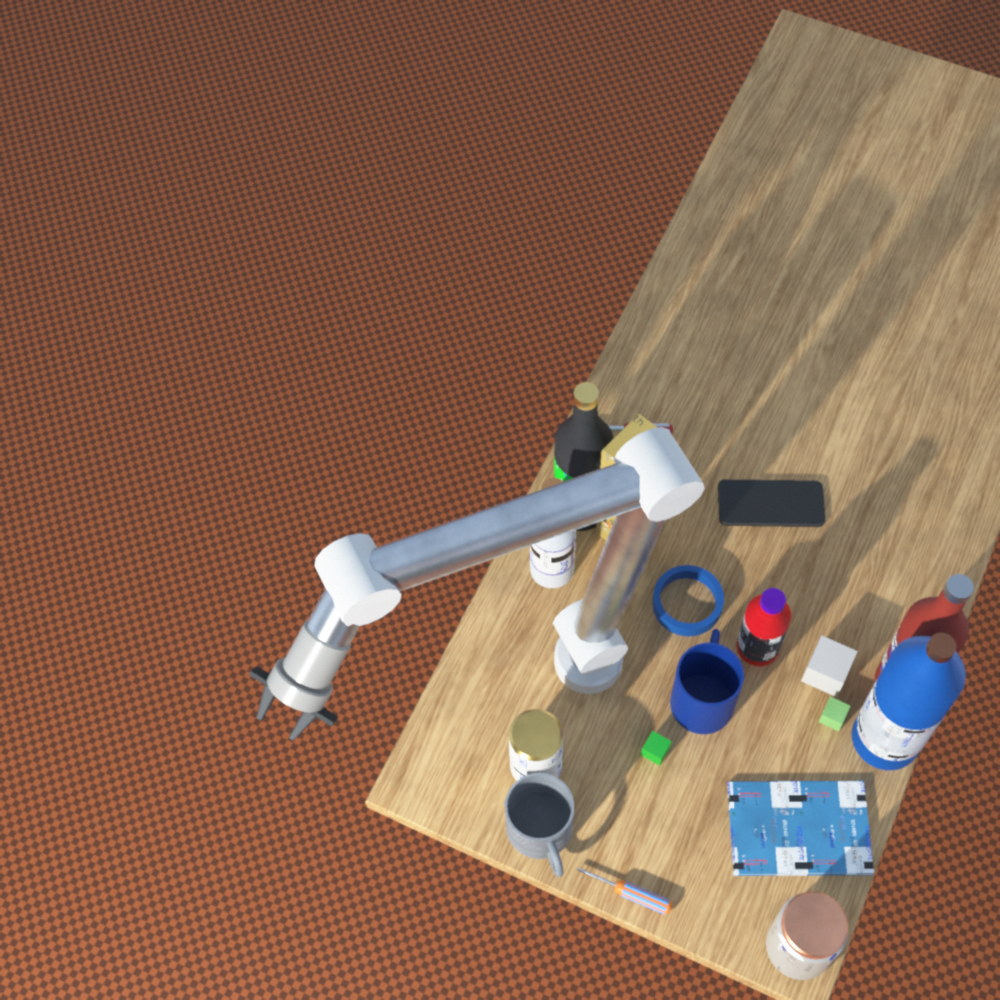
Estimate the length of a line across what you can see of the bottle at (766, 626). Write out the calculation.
True span: about 5.4 cm
Edges: (743, 619), (785, 633)
Span in the image = sqrt((785 - 743)^2 + (633 - 619)^2) = 44 px
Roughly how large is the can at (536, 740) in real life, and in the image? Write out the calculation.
True span: about 7.6 cm
Edges: (536, 709), (536, 772)
Span in the image = 772 - 709 = 63 px
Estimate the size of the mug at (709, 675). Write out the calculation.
True span: about 12.8 cm
Edges: (695, 732), (719, 636)
Span in the image = sqrt((719 - 695)^2 + (732 - 636)^2) = 99 px
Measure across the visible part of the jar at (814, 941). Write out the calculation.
True span: about 7.6 cm
Edges: (780, 912), (834, 958)
Span in the image = sqrt((834 - 780)^2 + (958 - 912)^2) = 71 px
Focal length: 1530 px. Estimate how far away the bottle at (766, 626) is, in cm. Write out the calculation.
Depth = focal length * true span / span in the image = 1530 * 5.4 / 44 = 187.8 cm
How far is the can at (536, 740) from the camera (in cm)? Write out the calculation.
Depth = focal length * true span / span in the image = 1530 * 7.6 / 63 = 184.6 cm
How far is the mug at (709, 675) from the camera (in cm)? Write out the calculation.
Depth = focal length * true span / span in the image = 1530 * 12.8 / 99 = 197.8 cm
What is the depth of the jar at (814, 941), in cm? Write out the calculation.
Depth = focal length * true span / span in the image = 1530 * 7.6 / 71 = 163.8 cm
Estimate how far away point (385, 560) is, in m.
1.616
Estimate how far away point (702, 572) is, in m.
2.049
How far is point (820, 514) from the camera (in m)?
2.103
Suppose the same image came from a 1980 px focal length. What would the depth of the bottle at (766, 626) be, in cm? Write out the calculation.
Depth = focal length * true span / span in the image = 1980 * 5.4 / 44 = 243.0 cm
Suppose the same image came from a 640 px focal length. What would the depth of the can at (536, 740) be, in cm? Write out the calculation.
Depth = focal length * true span / span in the image = 640 * 7.6 / 63 = 77.2 cm
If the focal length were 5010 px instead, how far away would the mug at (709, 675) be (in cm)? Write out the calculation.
Depth = focal length * true span / span in the image = 5010 * 12.8 / 99 = 647.8 cm
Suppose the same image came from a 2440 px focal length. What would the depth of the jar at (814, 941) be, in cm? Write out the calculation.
Depth = focal length * true span / span in the image = 2440 * 7.6 / 71 = 261.2 cm
